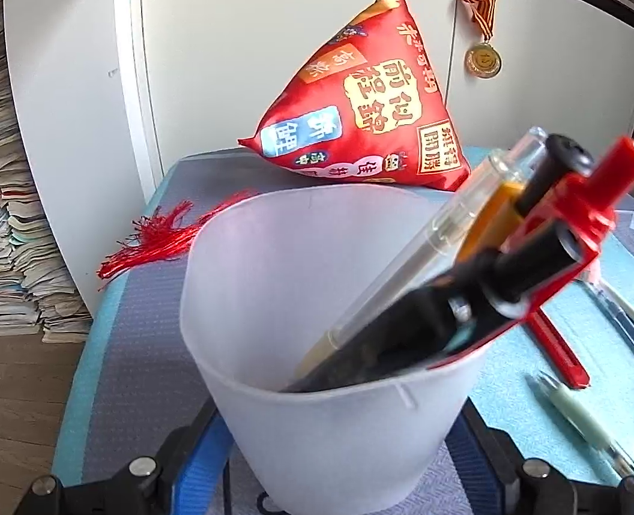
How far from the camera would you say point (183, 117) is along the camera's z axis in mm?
588

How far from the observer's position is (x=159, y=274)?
8.90 inches

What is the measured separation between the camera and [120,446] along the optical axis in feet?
0.42

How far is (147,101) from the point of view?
55.5 centimetres

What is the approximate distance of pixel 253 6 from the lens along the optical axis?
48.5 centimetres

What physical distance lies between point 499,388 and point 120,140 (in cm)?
62.0

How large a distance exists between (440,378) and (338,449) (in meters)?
0.03

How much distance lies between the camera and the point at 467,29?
0.52 meters

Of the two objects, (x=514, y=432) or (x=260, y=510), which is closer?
(x=260, y=510)

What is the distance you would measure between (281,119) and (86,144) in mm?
477

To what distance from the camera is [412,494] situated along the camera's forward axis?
0.12m

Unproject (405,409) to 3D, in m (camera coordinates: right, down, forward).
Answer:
(0.016, 0.027, 0.060)

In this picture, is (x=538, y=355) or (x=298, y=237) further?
(x=538, y=355)

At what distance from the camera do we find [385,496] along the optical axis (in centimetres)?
9.6

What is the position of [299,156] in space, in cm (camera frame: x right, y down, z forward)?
(-1.4, -7.5, 26.7)

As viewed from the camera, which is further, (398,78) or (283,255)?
(398,78)

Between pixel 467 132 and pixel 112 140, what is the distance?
641 mm

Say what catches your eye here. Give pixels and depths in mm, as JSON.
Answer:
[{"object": "frosted cup", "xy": [322, 448], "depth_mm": 65}, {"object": "bench", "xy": [138, 363], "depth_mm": 167}]
